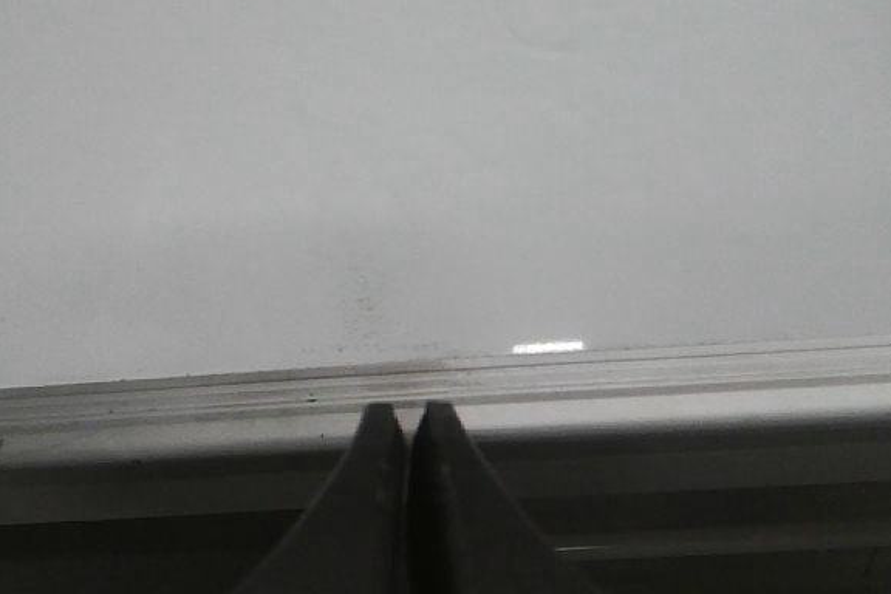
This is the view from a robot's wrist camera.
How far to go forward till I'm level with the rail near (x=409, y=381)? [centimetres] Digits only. 7
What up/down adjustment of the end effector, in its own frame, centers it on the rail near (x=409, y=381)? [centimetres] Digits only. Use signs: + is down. 3
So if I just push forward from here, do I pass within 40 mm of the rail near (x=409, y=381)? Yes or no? Yes.
